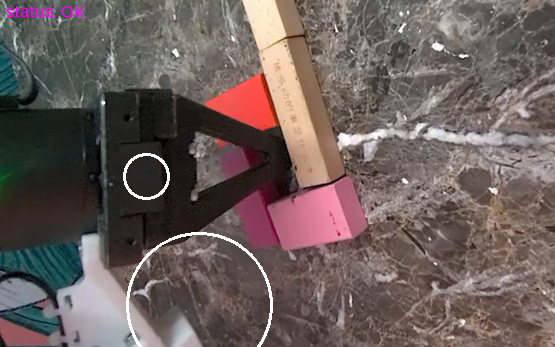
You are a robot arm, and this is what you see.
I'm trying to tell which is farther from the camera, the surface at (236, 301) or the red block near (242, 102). the surface at (236, 301)
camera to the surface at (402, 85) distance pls 20.9 centimetres
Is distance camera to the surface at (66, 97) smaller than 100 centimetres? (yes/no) yes
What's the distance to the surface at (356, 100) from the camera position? 23.2 centimetres
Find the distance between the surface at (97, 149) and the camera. 21.5 centimetres
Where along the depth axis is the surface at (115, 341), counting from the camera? 23.8 centimetres
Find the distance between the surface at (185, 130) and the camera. 23.0 centimetres
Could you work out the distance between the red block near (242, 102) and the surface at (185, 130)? 5.5 centimetres
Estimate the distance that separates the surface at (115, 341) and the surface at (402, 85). 17.3 centimetres
